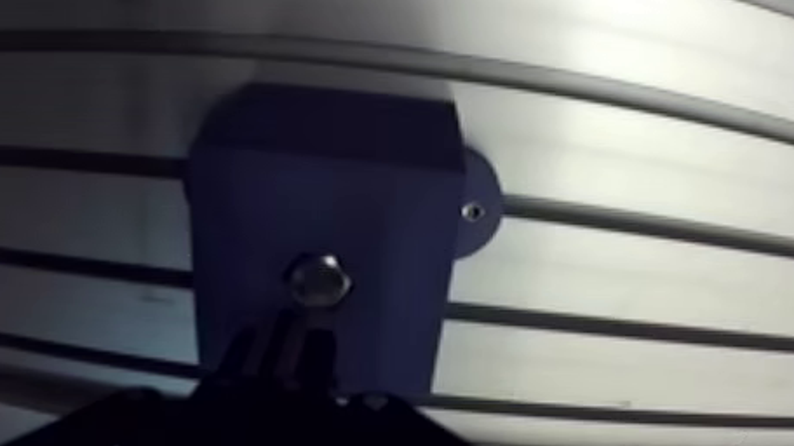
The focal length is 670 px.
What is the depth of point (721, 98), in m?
0.226
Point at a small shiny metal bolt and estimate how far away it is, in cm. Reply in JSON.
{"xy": [316, 276], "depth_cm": 18.5}
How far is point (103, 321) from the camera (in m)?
0.283
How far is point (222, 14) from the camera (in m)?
0.215
